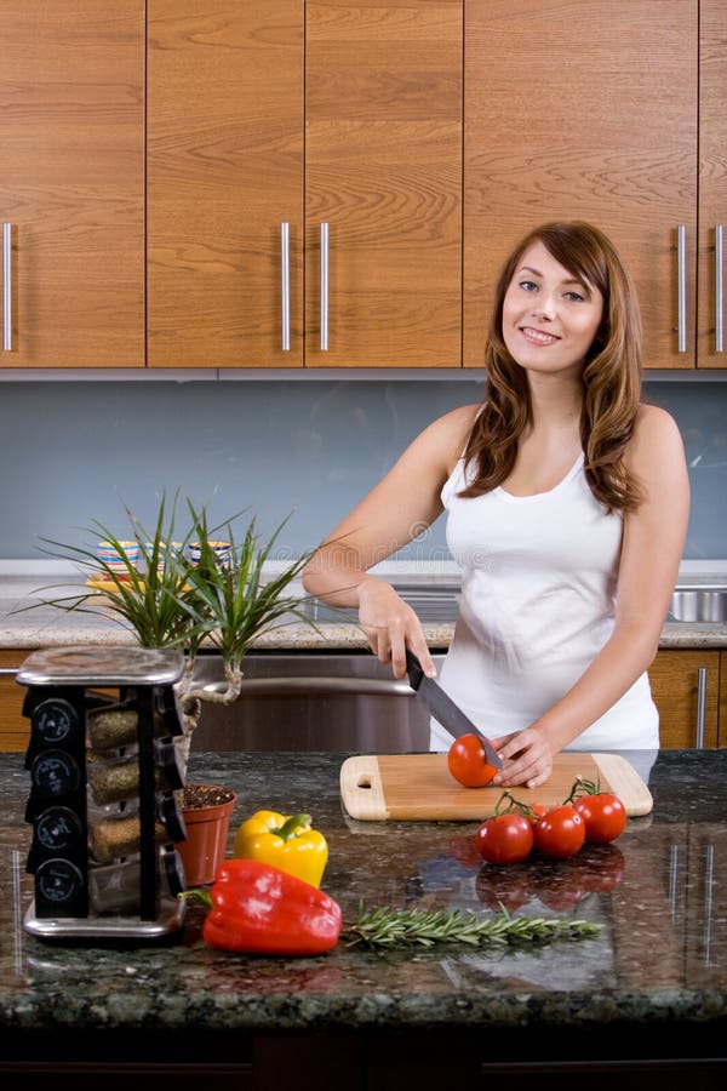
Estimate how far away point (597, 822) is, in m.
1.32
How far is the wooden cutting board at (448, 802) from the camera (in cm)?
150.4
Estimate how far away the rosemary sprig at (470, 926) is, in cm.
106.9
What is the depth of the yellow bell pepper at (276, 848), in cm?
113.8
